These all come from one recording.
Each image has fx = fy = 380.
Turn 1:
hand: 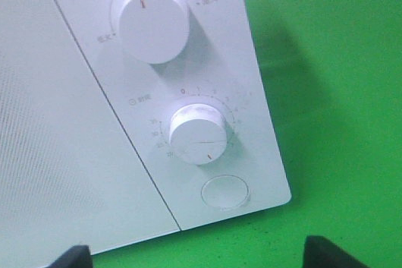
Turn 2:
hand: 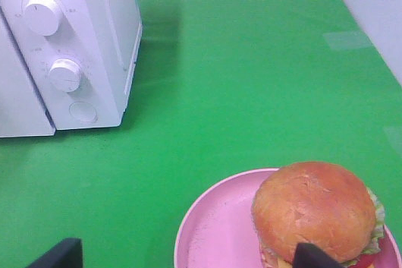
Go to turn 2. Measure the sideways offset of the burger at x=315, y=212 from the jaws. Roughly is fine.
Roughly 100 millimetres to the right for the burger at x=315, y=212.
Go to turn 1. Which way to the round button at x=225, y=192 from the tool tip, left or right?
Going by the photo, right.
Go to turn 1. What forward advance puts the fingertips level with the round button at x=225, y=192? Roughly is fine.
The round button at x=225, y=192: 159 millimetres.
